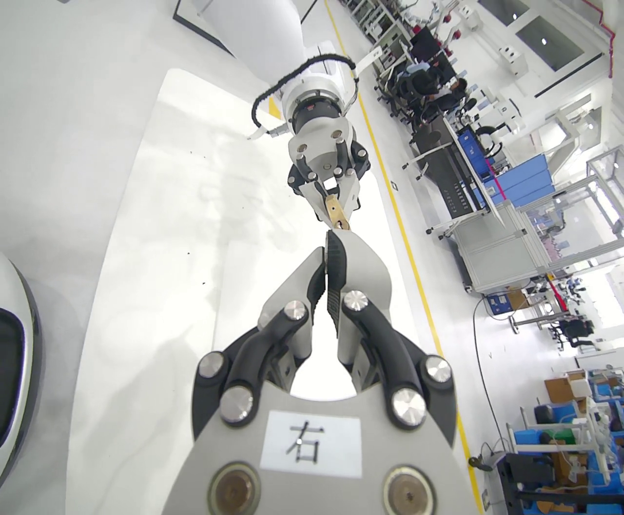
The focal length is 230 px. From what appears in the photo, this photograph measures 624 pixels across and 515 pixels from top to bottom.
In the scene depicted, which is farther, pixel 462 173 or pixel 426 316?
pixel 462 173

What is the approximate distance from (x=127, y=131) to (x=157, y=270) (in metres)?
1.125

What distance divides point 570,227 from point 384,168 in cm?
209.5

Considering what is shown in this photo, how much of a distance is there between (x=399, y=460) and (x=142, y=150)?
0.436 metres

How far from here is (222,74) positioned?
1.673m

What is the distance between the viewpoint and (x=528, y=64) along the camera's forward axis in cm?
460.7

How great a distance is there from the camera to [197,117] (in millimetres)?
412

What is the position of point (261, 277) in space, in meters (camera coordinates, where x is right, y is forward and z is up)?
(-0.085, 0.361, -0.050)

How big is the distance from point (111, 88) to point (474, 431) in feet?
10.959

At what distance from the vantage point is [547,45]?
4158 mm

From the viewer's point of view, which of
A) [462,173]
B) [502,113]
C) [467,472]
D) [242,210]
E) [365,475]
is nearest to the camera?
[365,475]

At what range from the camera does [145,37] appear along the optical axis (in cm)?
128.7

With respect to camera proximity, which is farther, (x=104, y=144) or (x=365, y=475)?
(x=104, y=144)

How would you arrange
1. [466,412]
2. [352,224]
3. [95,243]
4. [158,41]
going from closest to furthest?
[352,224], [95,243], [158,41], [466,412]

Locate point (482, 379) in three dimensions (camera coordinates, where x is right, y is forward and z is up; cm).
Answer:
(165.1, 218.8, -133.9)

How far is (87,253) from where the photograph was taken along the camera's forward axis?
27.07 inches

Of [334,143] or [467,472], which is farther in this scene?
[467,472]

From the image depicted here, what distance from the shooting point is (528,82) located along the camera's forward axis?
4.746m

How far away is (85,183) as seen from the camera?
79.2cm

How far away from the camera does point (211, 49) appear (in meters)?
1.727

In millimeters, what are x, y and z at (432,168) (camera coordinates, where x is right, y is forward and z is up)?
(1522, 2983, 989)

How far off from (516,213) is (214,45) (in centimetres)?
346.6

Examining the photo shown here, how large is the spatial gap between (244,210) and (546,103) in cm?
749.4
